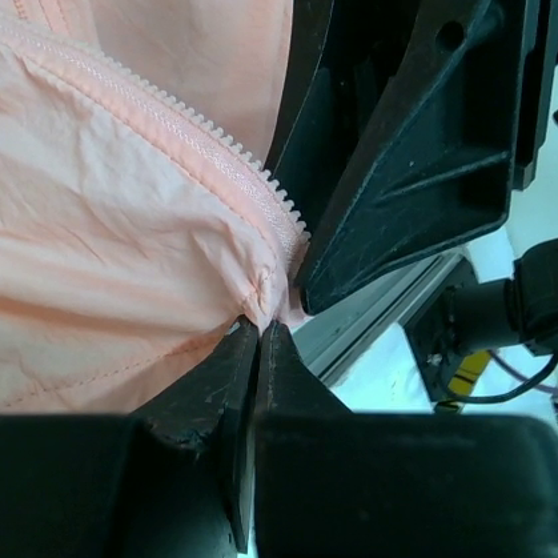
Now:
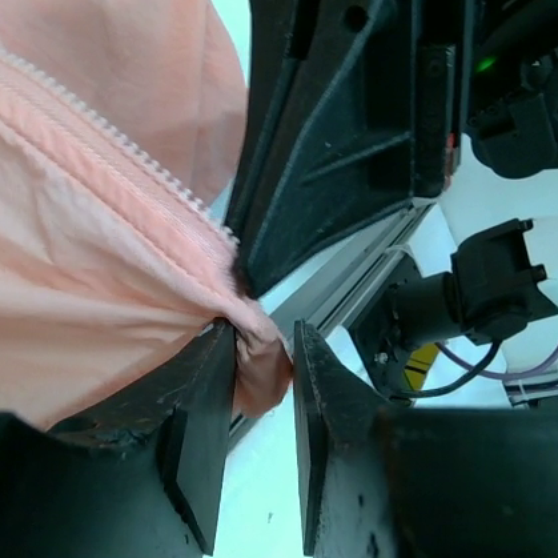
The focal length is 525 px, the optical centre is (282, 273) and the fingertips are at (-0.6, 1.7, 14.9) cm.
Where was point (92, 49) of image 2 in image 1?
[174, 21]
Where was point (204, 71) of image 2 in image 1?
[279, 53]
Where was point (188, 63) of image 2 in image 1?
[265, 43]
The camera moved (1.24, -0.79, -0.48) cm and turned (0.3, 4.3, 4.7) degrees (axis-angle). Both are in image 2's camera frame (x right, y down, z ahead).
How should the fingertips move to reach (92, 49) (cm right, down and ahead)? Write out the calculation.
Same point in image 1: (174, 21)
Lens distortion: small
Corrected for the turn = (174, 21) rotated by (-0.3, -4.3, -4.7) degrees = (112, 31)
Parallax in x = 112 - 92 = 20 px
Pixels from centre = 112 - 282 = -170 px
Depth = (focal length · move right - pixels from centre · move ahead) / parallax = (525 · 1.24 - (-170) · (-0.48)) / 20 = (651 - 81.6) / 20 = 569.4 / 20 = 28.5 cm
Right of the camera = (x - centre x) · depth / focal length = (92 - 282) · 28.5 / 525 = -10.3 cm
Down from the camera = (y - centre y) · depth / focal length = (49 - 273) · 28.5 / 525 = -12.2 cm
From the fingertips = (right, down, depth) - fingertips = (-10.3, -12.2, 28.5) - (-0.6, 1.7, 14.9) = (-9.7, -13.9, 13.6) cm
Between the fingers? no
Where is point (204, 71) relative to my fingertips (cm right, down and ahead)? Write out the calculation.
Same point in image 1: (279, 53)
Lens distortion: small
Corrected for the turn = (279, 53) rotated by (-0.3, -4.3, -4.7) degrees = (222, 58)
Parallax in x = 222 - 204 = 18 px
Pixels from centre = 222 - 282 = -60 px
Depth = (focal length · move right - pixels from centre · move ahead) / parallax = (525 · 1.24 - (-60) · (-0.48)) / 18 = (651 - 28.8) / 18 = 622.2 / 18 = 34.6 cm
Right of the camera = (x - centre x) · depth / focal length = (204 - 282) · 34.6 / 525 = -5.1 cm
Down from the camera = (y - centre y) · depth / focal length = (71 - 273) · 34.6 / 525 = -13.3 cm
From the fingertips = (right, down, depth) - fingertips = (-5.1, -13.3, 34.6) - (-0.6, 1.7, 14.9) = (-4.5, -15.0, 19.7) cm
Between the fingers? no
